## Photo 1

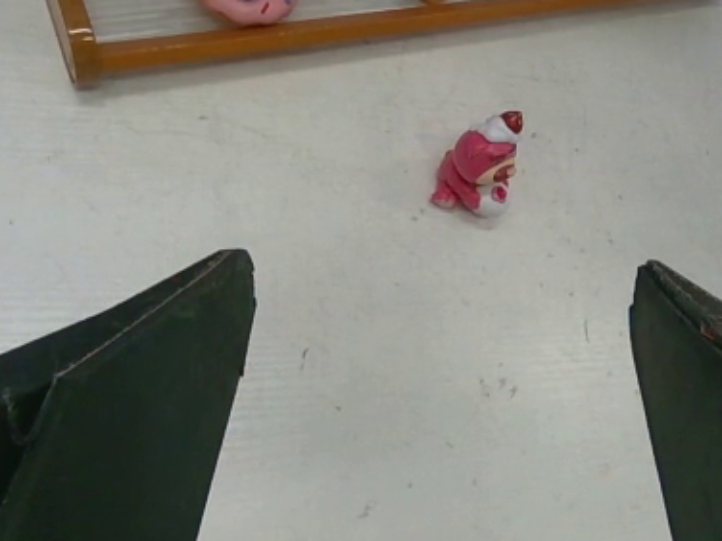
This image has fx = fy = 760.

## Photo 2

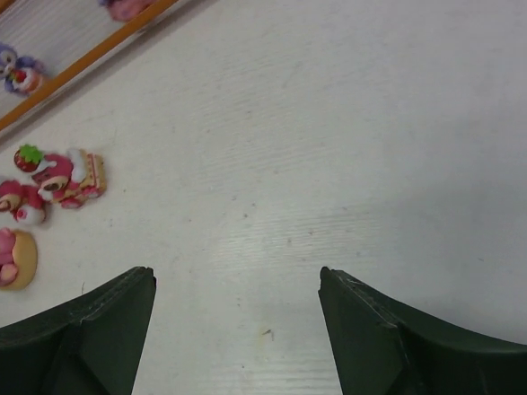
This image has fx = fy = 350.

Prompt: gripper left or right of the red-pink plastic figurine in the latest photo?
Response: Right

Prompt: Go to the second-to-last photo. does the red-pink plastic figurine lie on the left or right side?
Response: Right

